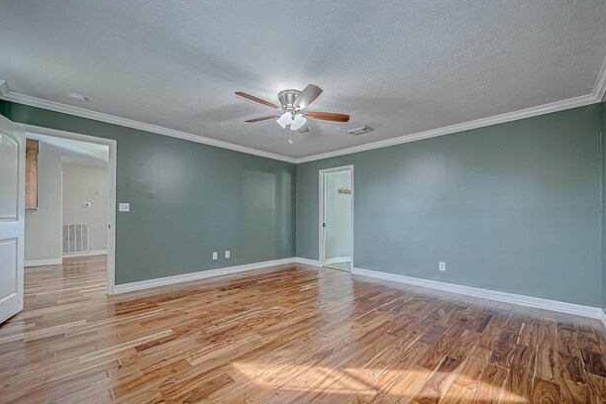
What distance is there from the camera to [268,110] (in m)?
3.32

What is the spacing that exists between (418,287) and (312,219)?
8.54 ft

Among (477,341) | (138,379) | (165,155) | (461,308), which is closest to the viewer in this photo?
(138,379)

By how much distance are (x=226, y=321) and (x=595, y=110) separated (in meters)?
4.65

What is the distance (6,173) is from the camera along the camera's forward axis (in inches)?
107

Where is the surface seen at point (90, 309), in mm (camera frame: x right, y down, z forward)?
(-2475, 1258, 3073)

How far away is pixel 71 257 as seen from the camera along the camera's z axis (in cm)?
644

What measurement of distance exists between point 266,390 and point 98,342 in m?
1.67

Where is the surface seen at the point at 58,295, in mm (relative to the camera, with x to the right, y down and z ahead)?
(-3293, 1269, 3568)

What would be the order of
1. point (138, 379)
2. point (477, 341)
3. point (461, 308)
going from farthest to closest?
point (461, 308) > point (477, 341) > point (138, 379)

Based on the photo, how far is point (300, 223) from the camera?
610 cm

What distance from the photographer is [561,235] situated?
300cm

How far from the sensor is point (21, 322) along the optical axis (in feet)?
8.81

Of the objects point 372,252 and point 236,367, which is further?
point 372,252

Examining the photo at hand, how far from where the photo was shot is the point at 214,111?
11.1ft

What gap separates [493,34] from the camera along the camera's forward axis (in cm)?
187

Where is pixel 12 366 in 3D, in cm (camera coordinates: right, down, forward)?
(-210, 120, 191)

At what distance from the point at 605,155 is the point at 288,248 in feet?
16.6

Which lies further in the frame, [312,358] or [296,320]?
[296,320]

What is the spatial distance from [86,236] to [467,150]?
8873 millimetres

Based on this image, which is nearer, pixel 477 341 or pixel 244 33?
pixel 244 33

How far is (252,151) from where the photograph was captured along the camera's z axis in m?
5.34

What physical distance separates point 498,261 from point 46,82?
566 centimetres
